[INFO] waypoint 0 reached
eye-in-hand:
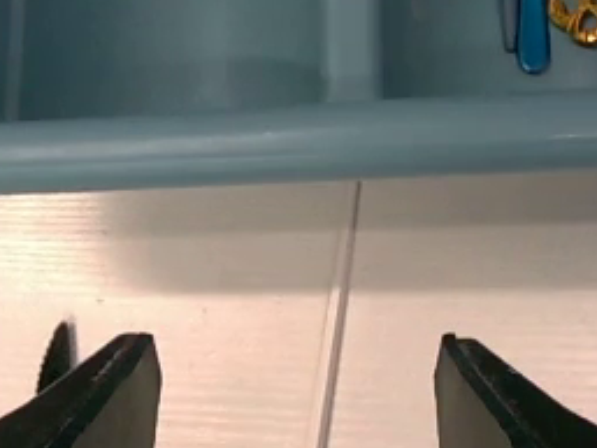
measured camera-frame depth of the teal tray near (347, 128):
23.6 centimetres
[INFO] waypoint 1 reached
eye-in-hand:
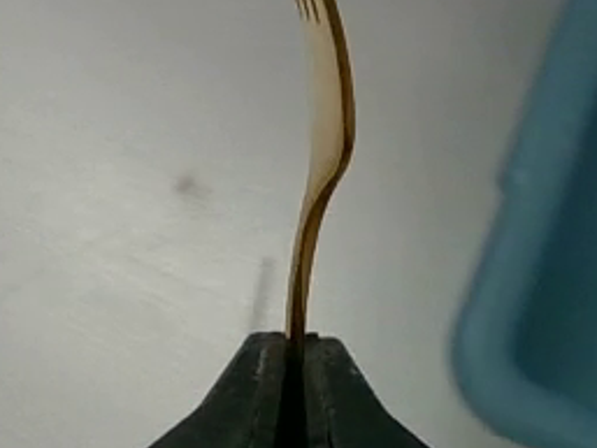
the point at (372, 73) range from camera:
43.4 centimetres
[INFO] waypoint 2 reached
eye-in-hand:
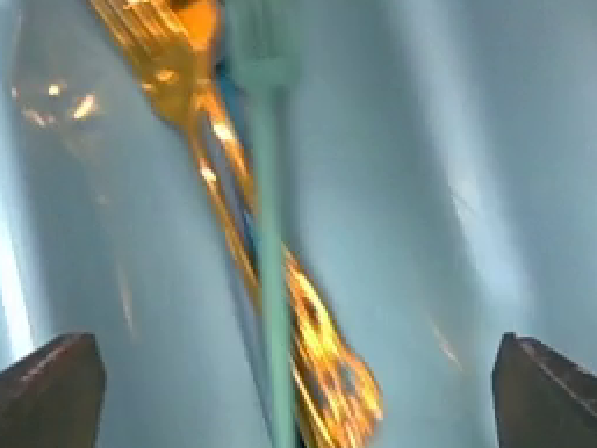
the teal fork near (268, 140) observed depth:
30.7 centimetres
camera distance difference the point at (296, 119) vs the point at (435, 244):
6.3 centimetres
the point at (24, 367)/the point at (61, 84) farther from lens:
the point at (61, 84)
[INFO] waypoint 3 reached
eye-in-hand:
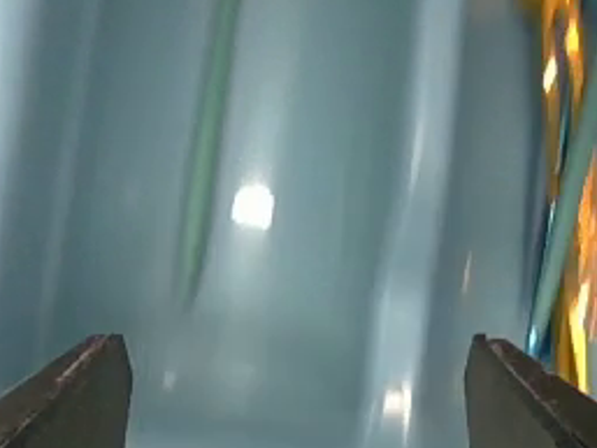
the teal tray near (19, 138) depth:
25.6 centimetres
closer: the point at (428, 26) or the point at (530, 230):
the point at (428, 26)
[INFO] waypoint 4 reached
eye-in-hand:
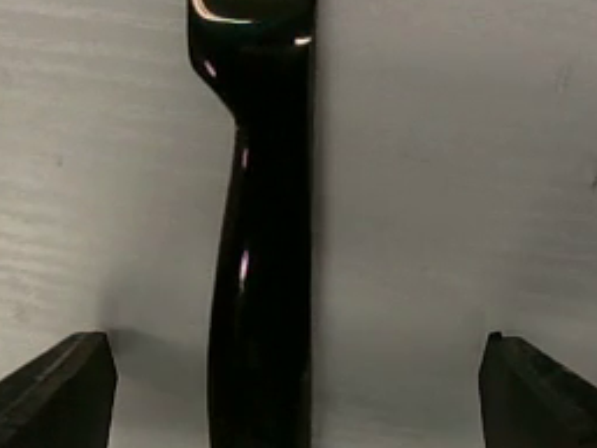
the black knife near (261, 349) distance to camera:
14.6 centimetres
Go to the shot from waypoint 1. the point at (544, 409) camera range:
29.0 centimetres
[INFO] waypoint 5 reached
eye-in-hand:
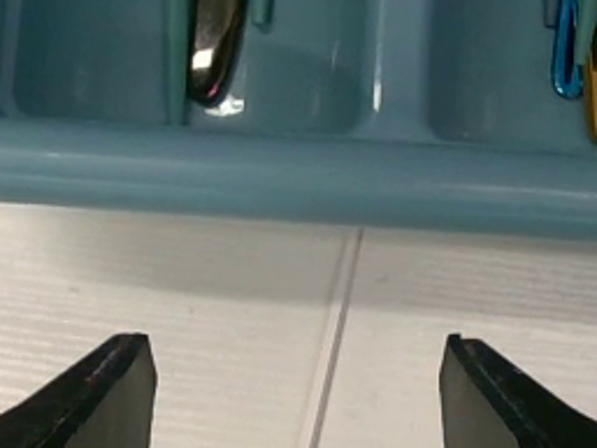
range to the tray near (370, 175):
21.7 centimetres
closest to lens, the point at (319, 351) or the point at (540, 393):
the point at (540, 393)
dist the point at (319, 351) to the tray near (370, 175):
10.3 centimetres
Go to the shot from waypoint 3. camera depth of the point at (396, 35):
28.6 centimetres
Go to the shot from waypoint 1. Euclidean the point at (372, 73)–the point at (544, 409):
19.9 centimetres
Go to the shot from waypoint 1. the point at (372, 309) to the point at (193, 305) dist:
7.7 centimetres
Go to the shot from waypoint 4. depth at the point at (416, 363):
15.3 centimetres
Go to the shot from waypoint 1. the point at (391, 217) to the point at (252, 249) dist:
6.4 centimetres
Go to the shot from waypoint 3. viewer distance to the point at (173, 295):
31.9 centimetres
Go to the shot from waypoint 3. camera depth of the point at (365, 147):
32.6 centimetres
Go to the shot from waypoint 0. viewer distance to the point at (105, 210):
34.2 centimetres
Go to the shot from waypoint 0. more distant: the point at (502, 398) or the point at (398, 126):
the point at (398, 126)
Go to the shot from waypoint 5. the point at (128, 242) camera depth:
30.8 centimetres
